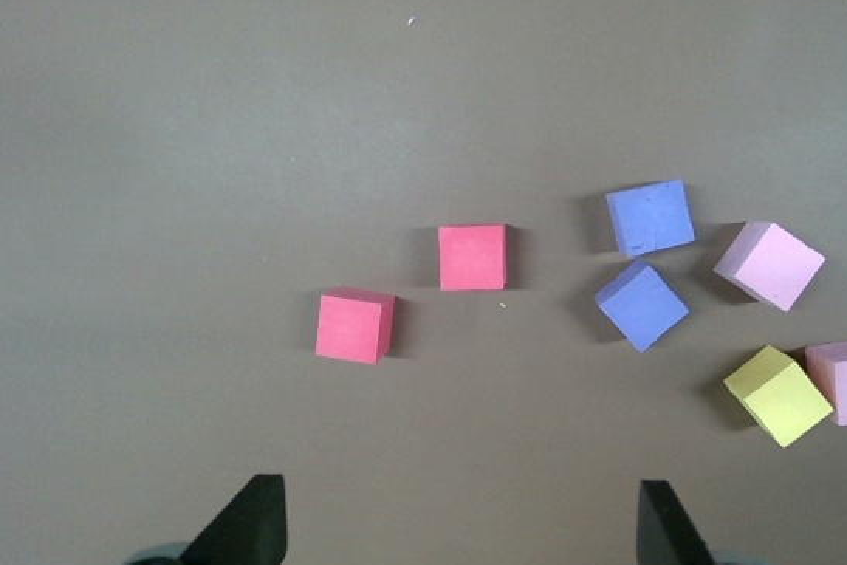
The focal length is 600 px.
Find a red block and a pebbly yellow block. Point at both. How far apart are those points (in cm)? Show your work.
Red block: pixel (473, 248), depth ~ 55.4 cm
Pebbly yellow block: pixel (771, 386), depth ~ 55.8 cm
Difference in the image plane ~ 30.7 cm
Depth difference = 55.8 - 55.4 = 0.4 cm
Total distance = sqrt(difference in the image plane**2 + depth difference**2) = sqrt(30.7**2 + 0.4**2) = 30.7 cm
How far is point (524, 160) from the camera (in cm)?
60.0
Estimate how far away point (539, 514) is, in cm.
64.8
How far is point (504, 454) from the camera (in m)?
0.641
